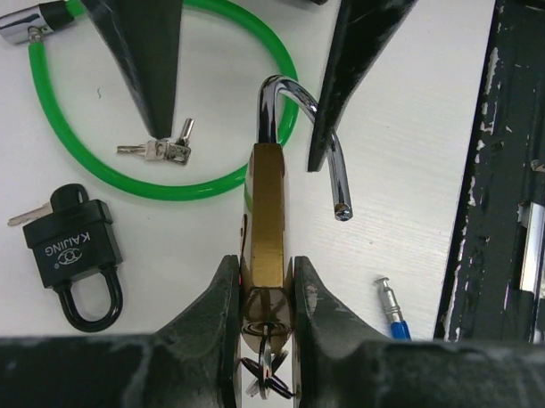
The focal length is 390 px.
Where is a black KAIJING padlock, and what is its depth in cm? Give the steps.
Pixel: (70, 240)
Edges: (40, 275), (116, 244)
Size in pixels = √((116 − 40)² + (275 − 244)²) = 82 px
True size ≈ 5.5 cm
Distance from the camera = focal length × true size / size in pixels = 390 × 5.5 / 82 = 26.2 cm
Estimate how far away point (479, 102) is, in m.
0.321
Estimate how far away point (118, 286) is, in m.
0.271
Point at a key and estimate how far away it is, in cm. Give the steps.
Pixel: (42, 211)
Edges: (8, 225), (51, 207)
Size in pixels = √((51 − 8)² + (225 − 207)²) = 47 px
True size ≈ 3.5 cm
Distance from the camera = focal length × true size / size in pixels = 390 × 3.5 / 47 = 29.0 cm
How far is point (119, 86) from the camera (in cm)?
32.3
